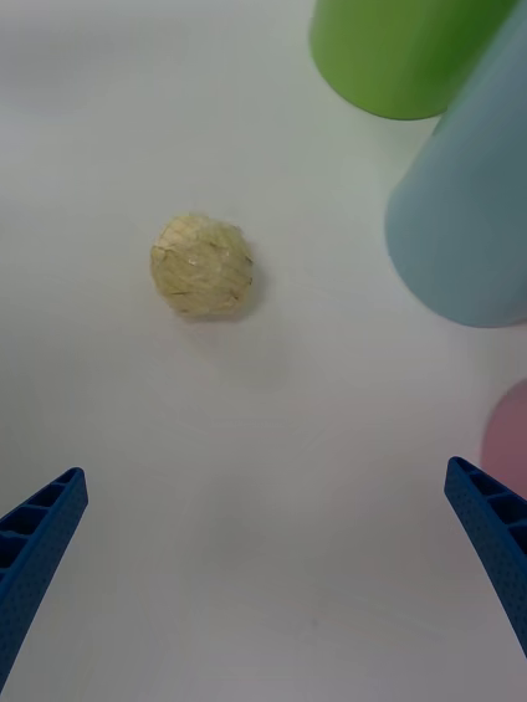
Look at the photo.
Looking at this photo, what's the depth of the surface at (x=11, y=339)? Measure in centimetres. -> approximately 32.9 centimetres
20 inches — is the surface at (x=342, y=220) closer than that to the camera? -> yes
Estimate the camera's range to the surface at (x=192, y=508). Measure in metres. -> approximately 0.319 metres
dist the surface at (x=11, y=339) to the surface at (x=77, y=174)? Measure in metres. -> approximately 0.133 metres
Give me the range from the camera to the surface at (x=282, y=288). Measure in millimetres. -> approximately 361 millimetres
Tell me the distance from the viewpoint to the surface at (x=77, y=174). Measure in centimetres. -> approximately 36.2 centimetres
